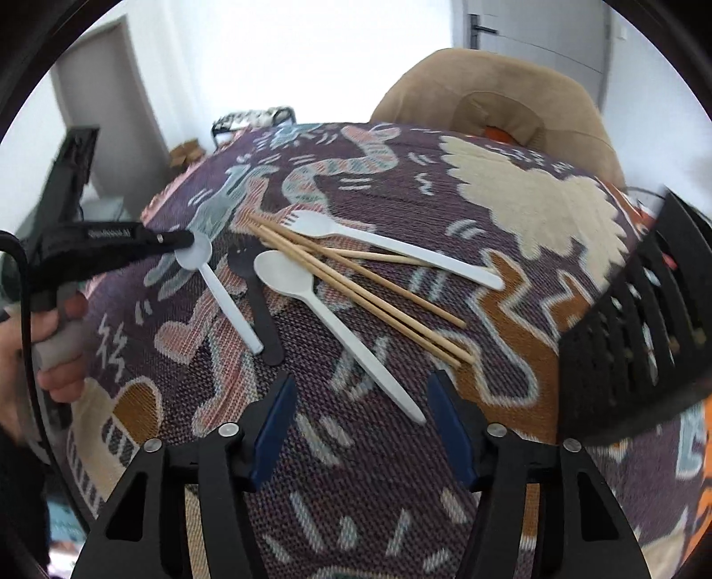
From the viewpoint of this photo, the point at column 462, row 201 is 23.3 cm away.
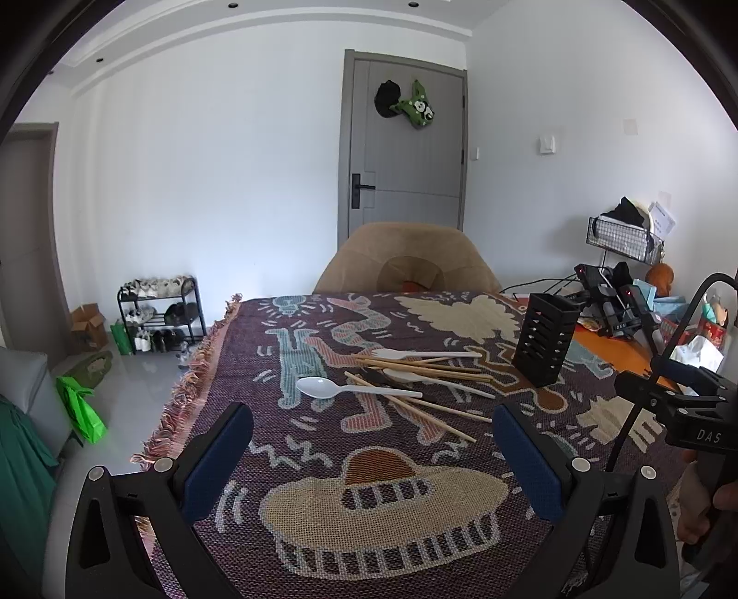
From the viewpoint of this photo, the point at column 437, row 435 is 28.7 cm away.
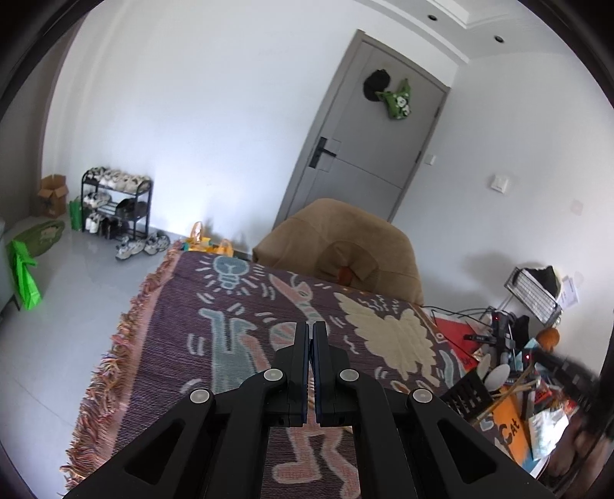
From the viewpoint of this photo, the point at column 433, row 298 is 121.6 cm away.
